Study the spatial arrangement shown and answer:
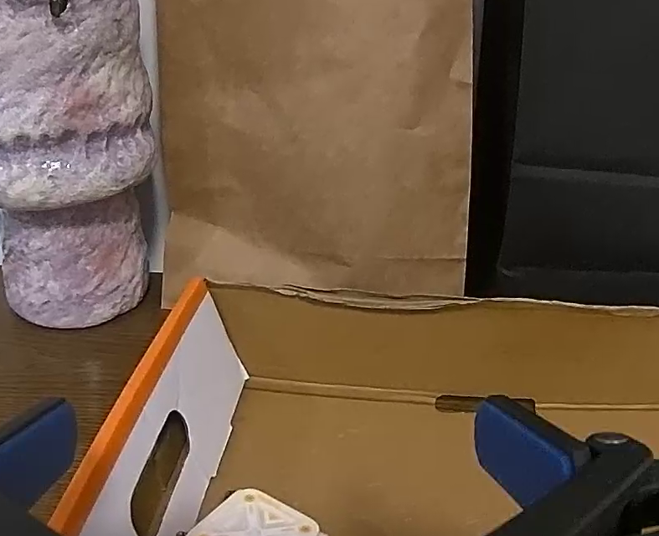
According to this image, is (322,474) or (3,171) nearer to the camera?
(322,474)

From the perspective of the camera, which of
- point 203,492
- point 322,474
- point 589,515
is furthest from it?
point 322,474

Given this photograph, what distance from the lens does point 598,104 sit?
323 mm

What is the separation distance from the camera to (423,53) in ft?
1.180

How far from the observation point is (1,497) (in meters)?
0.073

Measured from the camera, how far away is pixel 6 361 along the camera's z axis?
0.359 meters

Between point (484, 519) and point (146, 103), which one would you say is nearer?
point (484, 519)

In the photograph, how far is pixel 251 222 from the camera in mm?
409

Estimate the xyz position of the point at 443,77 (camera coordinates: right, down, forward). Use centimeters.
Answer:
(7.1, -11.6, 36.6)

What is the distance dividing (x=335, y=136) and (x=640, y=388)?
0.240 metres

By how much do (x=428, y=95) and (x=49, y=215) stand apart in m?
0.246

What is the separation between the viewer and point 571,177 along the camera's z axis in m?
0.340

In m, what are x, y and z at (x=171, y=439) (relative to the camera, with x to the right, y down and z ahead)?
(-0.067, 0.074, 0.257)

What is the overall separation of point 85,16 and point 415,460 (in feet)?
0.983

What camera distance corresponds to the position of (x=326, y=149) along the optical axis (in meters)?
0.379

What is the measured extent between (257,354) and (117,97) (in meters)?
0.172

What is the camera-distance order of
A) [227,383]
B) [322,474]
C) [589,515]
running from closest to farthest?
[589,515]
[322,474]
[227,383]

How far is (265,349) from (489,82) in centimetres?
21.6

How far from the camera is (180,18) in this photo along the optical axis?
373mm

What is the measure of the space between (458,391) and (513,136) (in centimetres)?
14.6

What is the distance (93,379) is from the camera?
1.149ft

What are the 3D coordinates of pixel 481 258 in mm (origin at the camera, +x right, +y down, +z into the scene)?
(98, -6, 396)

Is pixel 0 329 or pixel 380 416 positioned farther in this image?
pixel 0 329
